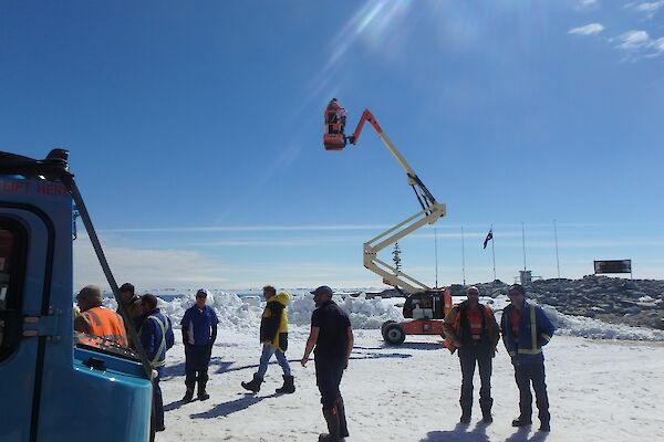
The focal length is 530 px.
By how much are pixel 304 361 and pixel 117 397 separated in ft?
14.1

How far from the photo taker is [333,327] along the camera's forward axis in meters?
6.26

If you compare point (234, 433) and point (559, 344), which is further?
point (559, 344)

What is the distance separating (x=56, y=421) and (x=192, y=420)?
16.1 feet

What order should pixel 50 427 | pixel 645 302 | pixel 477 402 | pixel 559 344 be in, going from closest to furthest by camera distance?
pixel 50 427 < pixel 477 402 < pixel 559 344 < pixel 645 302

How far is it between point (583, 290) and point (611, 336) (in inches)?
787

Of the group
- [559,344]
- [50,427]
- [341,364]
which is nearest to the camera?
[50,427]

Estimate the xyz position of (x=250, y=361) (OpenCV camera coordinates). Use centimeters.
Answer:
(-190, 329, 1241)

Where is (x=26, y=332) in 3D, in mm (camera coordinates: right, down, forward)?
(-1497, 544, 2607)

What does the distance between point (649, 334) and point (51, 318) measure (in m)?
20.2

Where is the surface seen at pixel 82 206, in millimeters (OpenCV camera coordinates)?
(-1298, -78, 2771)

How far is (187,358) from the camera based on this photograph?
328 inches

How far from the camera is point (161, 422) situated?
260 inches

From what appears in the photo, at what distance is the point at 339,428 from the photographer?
6164 millimetres

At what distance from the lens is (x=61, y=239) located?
2.74 metres

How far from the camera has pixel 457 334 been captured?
7254 millimetres

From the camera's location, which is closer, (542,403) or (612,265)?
(542,403)

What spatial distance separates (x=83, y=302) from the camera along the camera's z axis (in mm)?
5133

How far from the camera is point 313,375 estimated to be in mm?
10461

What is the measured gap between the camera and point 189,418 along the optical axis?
728 cm

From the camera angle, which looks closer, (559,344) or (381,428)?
(381,428)

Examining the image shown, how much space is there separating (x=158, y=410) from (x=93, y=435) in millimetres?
4174

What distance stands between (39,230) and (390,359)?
36.2 feet
